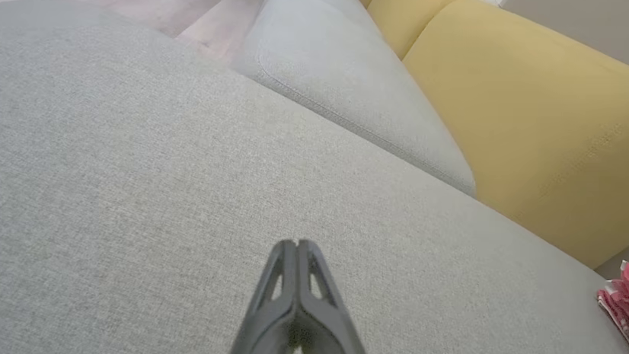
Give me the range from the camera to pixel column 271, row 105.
Roughly 44.7 cm.
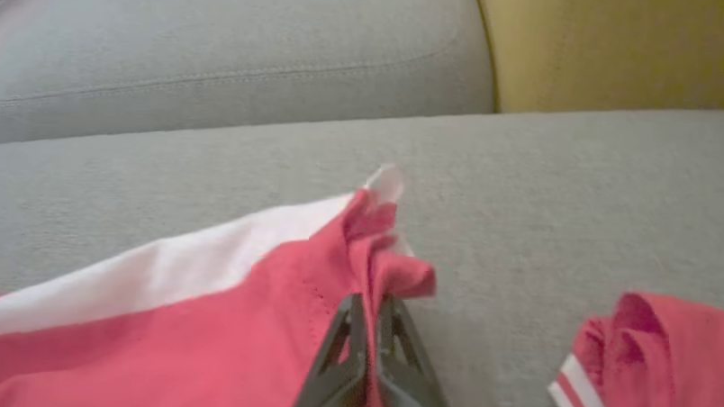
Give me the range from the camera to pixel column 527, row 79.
Roughly 40.5 cm.
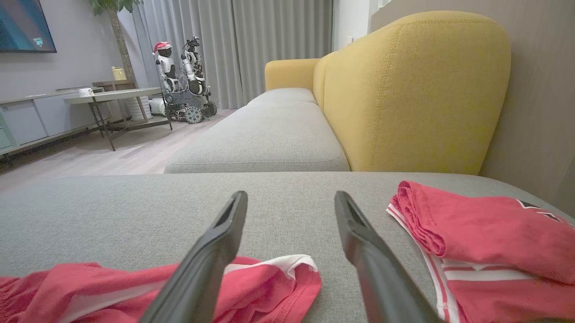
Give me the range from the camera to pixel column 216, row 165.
Roughly 62.1 cm.
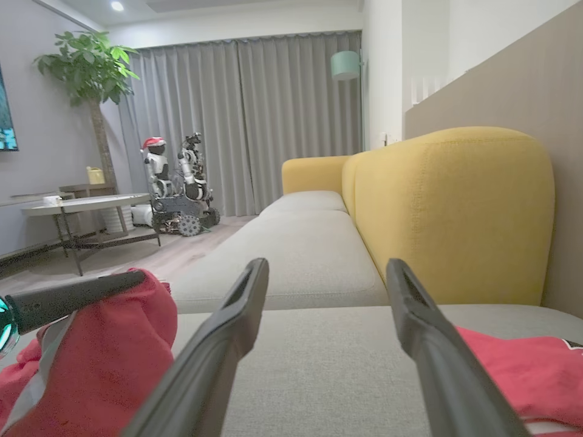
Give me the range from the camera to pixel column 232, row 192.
Roughly 390.3 cm.
